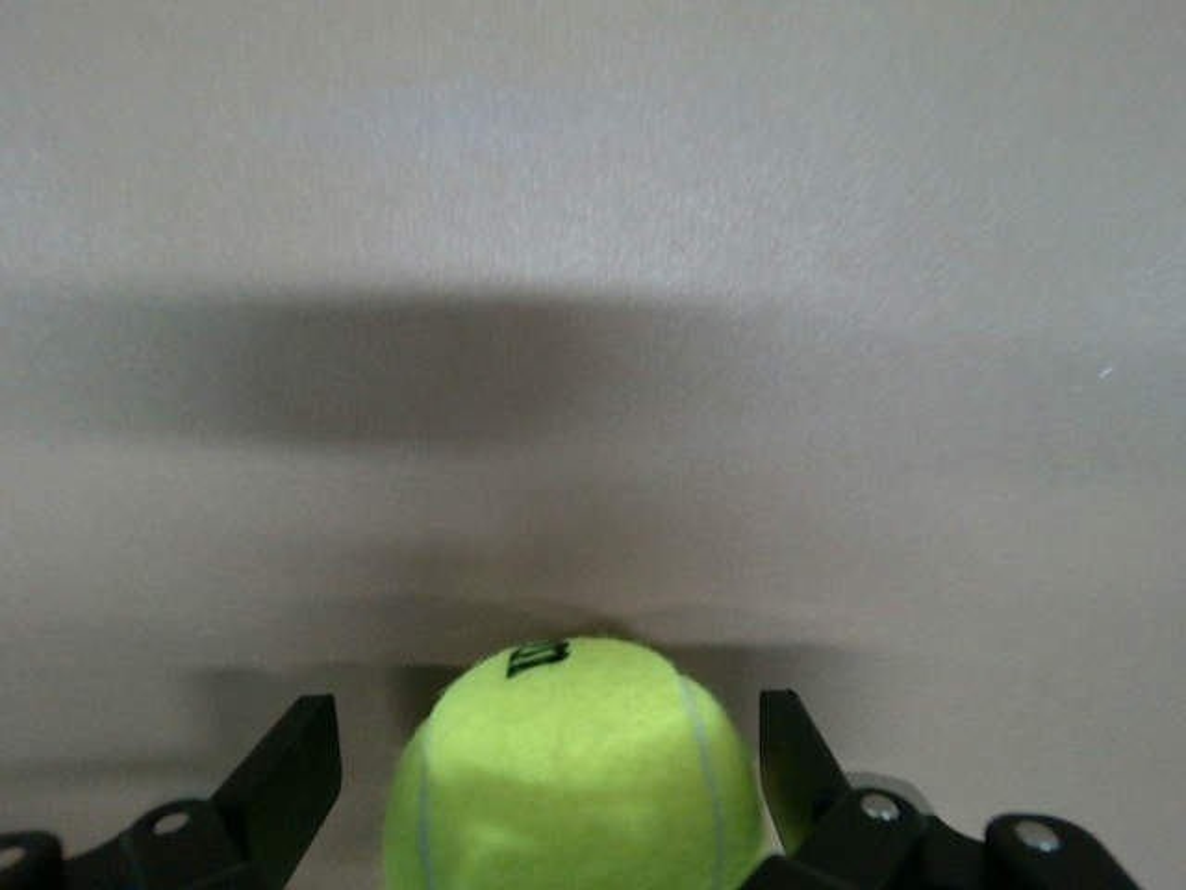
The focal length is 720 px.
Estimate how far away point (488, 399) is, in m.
0.149
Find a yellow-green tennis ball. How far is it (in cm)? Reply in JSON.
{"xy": [575, 764], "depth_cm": 12.4}
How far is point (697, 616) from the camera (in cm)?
15.9
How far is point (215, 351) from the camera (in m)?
0.144
